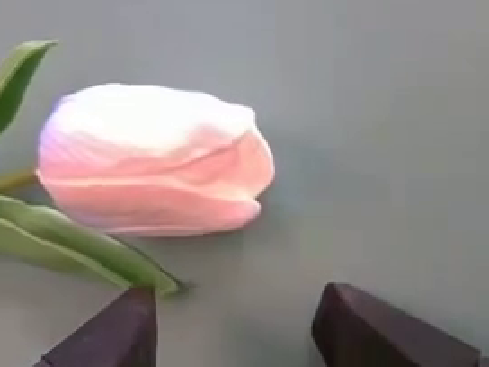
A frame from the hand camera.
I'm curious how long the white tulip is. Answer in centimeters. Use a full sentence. The longest measurement of the white tulip is around 4.1 cm.
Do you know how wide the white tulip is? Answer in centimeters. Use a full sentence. A gripper closing on the white tulip needs an opening of about 2.6 cm.
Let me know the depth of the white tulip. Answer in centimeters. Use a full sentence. The camera is separated from the white tulip by 9.5 cm.
